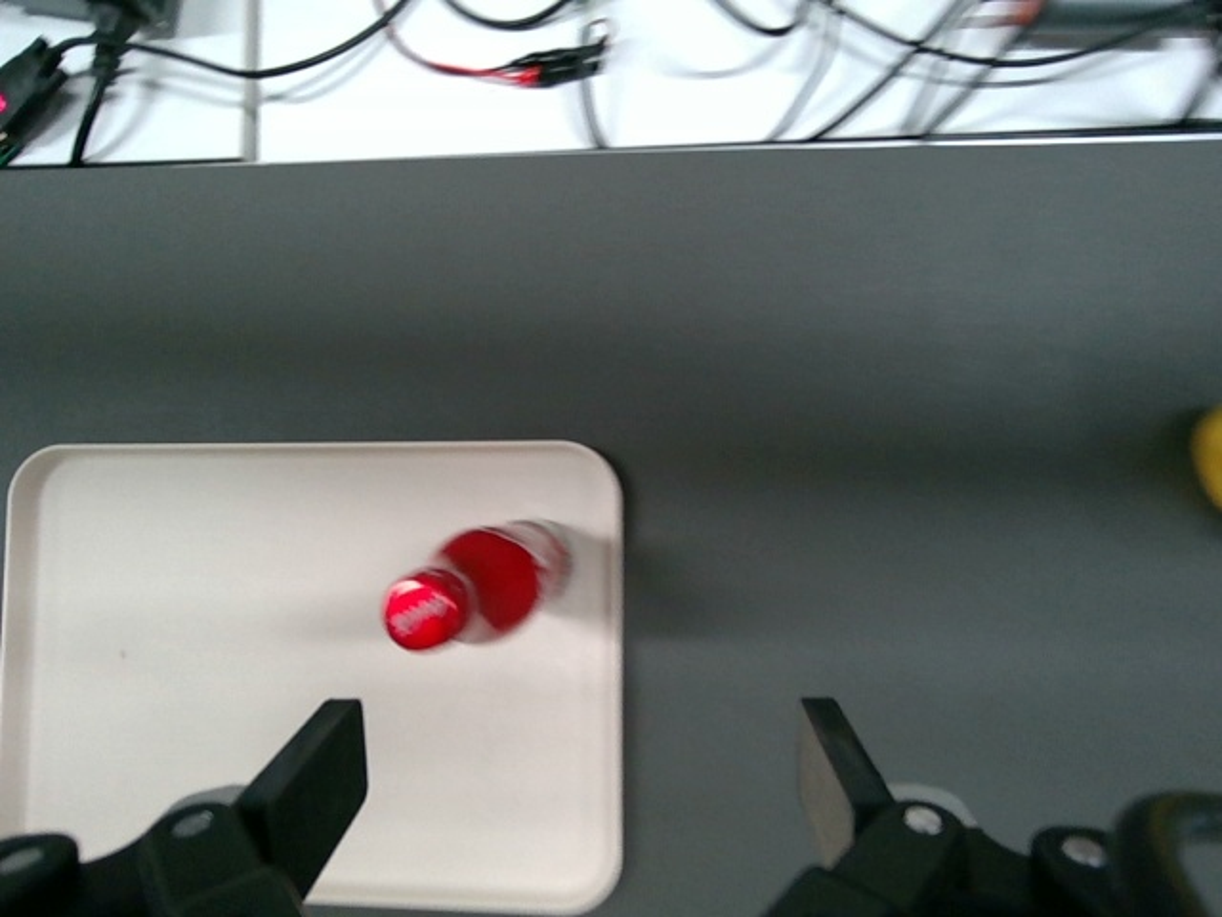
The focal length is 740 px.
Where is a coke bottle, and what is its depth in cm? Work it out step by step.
Location: (476, 583)
Opposite edges: (446, 545), (512, 629)
Size in pixels = √((512 - 446)² + (629 - 545)²) = 107 px
Real size ≈ 4.4 cm
Depth = focal length · real size / size in pixels = 740 · 4.4 / 107 = 30.4 cm
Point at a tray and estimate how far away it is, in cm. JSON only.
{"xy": [172, 648], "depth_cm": 44.5}
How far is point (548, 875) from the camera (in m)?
0.422
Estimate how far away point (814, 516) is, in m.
0.427
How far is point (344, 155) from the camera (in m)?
0.470
